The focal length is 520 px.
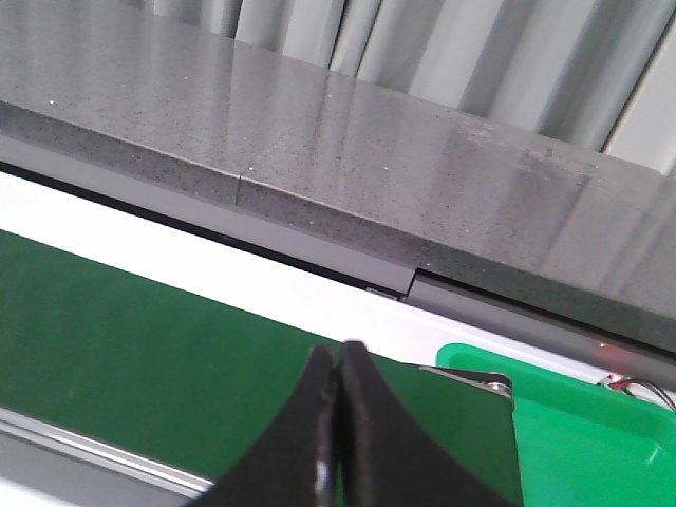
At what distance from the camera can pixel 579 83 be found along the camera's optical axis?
100.3cm

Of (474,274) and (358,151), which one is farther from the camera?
(358,151)

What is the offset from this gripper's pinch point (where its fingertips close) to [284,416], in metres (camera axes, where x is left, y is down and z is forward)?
(0.010, -0.004, -0.034)

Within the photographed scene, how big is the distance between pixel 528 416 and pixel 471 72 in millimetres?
728

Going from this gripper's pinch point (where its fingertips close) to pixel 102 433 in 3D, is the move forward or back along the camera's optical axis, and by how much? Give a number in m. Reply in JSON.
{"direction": "forward", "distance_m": 0.196}

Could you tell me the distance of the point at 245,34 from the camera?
3.519 ft

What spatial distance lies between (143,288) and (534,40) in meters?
0.866

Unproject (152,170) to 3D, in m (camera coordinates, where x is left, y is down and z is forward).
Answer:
(0.218, -0.083, 0.598)

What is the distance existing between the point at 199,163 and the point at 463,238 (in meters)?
0.308

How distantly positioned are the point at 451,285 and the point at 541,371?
132 millimetres

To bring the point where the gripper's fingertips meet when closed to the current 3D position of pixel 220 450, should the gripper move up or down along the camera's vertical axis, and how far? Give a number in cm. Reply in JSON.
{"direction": "down", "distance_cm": 9.7}

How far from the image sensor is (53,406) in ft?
1.050

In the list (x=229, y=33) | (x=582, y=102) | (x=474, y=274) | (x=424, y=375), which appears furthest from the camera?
(x=229, y=33)

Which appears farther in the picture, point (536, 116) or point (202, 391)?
point (536, 116)

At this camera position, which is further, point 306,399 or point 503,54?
point 503,54

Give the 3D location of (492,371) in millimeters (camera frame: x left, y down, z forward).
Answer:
(-147, 126, 507)

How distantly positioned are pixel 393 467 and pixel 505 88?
41.95 inches

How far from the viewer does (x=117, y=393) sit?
1.110ft

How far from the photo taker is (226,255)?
61.0 centimetres

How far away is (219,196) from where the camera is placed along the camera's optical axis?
593 millimetres

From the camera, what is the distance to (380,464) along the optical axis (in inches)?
2.72

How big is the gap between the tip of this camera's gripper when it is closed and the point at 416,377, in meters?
0.311

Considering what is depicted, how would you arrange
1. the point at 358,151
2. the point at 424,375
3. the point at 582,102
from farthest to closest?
the point at 582,102, the point at 358,151, the point at 424,375

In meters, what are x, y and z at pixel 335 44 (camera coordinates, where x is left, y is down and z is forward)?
(0.014, -0.404, 1.063)

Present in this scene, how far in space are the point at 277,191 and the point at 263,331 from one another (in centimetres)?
20.2

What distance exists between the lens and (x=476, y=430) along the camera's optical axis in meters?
0.383

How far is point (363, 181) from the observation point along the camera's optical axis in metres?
0.644
